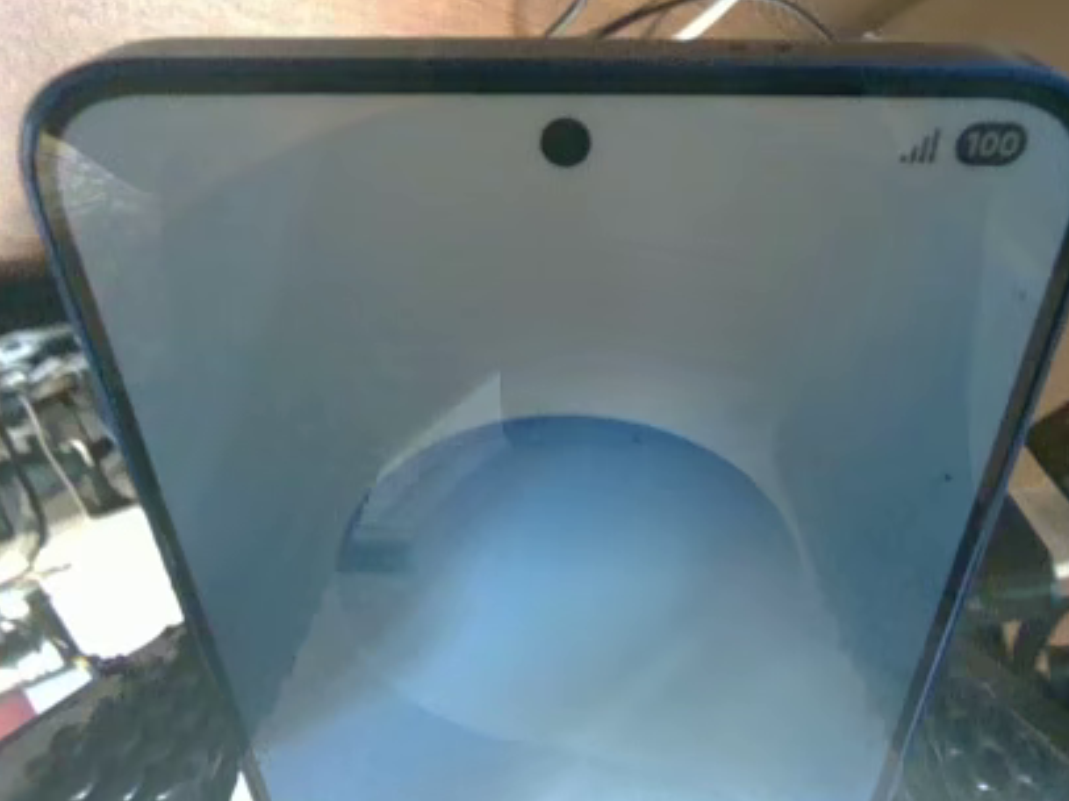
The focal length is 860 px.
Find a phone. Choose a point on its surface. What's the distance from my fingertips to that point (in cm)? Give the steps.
Where the fingertips would meet: pixel (580, 676), depth ≈ 9.5 cm
Phone: pixel (567, 320), depth ≈ 6.4 cm
Ahead = object depth − fingertip depth = 6.4 − 9.5 = -3.1 cm
Right of the fingertips ≈ -0.1 cm
Down from the fingertips ≈ -3.8 cm
Total distance = √(ahead² + right² + down²) = √((-3.1)² + (-0.1)² + (-3.8)²) = 4.9 cm
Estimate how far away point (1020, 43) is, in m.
0.74
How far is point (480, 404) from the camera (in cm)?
6.8
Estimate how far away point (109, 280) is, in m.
0.06
